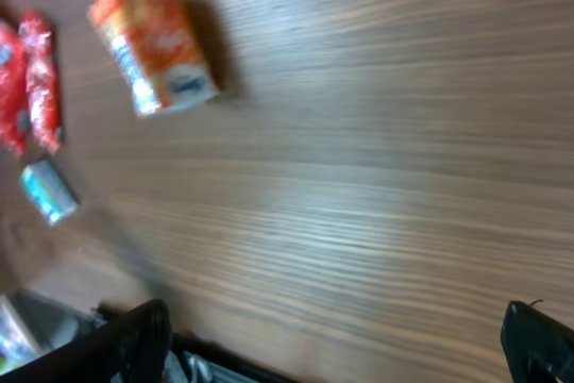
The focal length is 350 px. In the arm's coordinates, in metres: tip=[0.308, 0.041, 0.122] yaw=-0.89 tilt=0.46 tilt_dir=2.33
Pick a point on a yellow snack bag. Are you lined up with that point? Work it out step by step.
Yellow snack bag: at (142, 27)
Going straight down, the gripper lands at: (440, 159)
Offset right in the picture ~ -0.188 m
Offset up in the picture ~ 0.070 m
Picture right, in the arm's axes = (cos(yaw), sin(yaw)) = (cos(-0.89), sin(-0.89)) = (0.629, -0.777)
Picture up, in the arm's axes = (-sin(yaw), cos(yaw)) = (0.777, 0.629)
Move = offset right * picture right + offset up * picture up = -0.188 * (0.629, -0.777) + 0.070 * (0.777, 0.629) = (-0.064, 0.190) m
Target = tip + move = (0.308, 0.041) + (-0.064, 0.190) = (0.244, 0.231) m
Distance to move = sqrt((-0.064)**2 + 0.190**2) = 0.200 m
Lined up (within 0.02 m)? 0.200 >= 0.02, so no
